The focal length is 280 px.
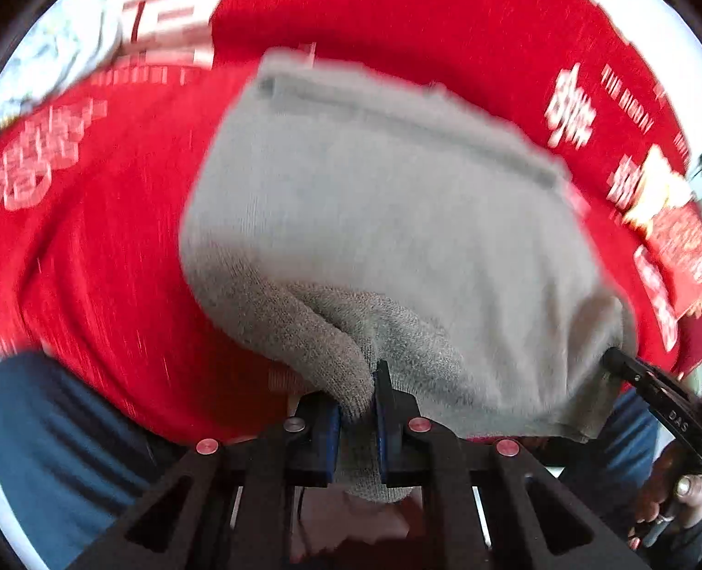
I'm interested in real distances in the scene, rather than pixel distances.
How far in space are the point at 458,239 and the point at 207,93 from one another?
31.6cm

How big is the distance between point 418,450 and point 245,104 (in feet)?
0.840

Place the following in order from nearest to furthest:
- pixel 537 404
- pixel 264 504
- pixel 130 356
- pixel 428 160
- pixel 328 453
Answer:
1. pixel 264 504
2. pixel 328 453
3. pixel 130 356
4. pixel 537 404
5. pixel 428 160

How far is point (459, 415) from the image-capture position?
0.137 m

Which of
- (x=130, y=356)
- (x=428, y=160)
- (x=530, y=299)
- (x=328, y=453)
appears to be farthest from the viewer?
(x=428, y=160)

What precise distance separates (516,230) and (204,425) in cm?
26.4

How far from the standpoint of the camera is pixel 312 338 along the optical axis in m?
0.101

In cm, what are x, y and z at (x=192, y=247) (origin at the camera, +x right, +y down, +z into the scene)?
(-7.9, -1.9, 12.5)

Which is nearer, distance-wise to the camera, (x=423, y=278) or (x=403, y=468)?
(x=403, y=468)

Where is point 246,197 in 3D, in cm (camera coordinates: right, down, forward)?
(-6.1, -5.1, 15.1)

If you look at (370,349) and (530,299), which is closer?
(370,349)

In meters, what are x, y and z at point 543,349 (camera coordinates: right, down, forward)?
(0.137, 0.045, 0.165)

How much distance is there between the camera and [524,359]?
0.157 metres

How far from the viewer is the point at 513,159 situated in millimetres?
276

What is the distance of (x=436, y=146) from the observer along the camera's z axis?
9.30 inches

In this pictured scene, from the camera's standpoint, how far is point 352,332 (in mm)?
120

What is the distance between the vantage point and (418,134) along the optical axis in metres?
0.235

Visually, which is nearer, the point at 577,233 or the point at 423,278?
the point at 423,278

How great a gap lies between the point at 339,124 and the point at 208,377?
210mm

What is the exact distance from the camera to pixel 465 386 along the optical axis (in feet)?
0.439

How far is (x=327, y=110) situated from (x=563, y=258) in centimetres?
26.2

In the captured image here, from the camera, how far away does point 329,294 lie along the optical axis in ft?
0.425

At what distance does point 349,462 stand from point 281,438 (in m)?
0.042
